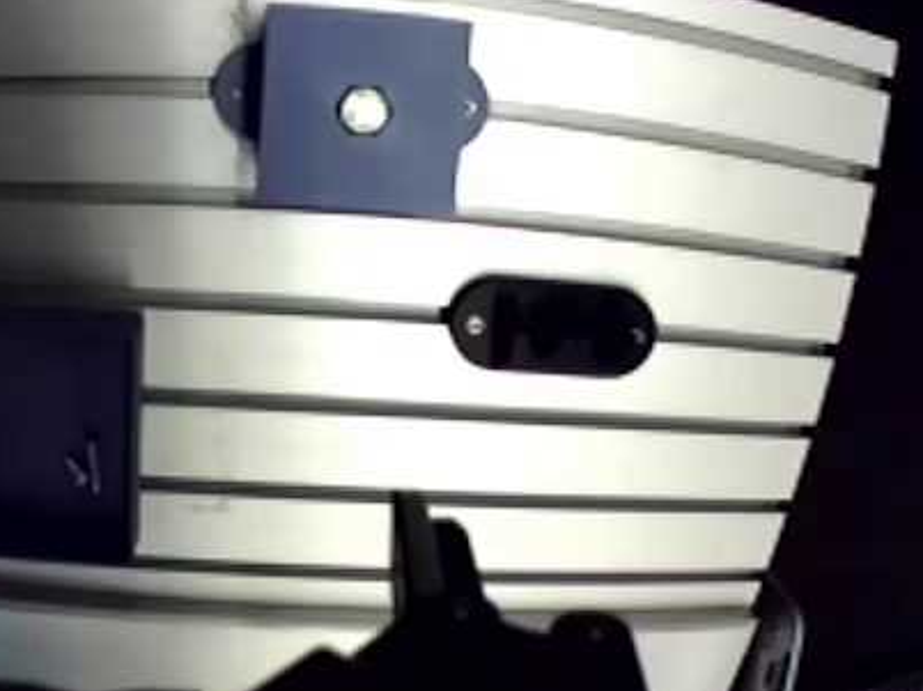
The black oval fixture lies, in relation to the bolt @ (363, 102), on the right side of it in the image.
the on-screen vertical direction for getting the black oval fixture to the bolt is up
